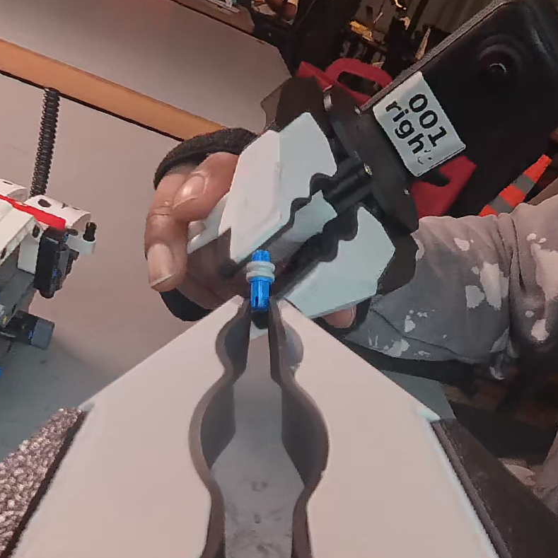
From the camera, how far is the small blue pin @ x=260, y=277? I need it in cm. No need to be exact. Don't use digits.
Fifteen centimetres
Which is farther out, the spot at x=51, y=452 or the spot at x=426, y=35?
The spot at x=426, y=35
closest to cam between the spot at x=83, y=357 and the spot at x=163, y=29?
The spot at x=83, y=357
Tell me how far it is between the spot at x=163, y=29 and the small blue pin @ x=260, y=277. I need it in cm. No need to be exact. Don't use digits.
One hundred sixteen centimetres
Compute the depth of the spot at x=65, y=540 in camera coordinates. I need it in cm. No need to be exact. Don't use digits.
Seven centimetres
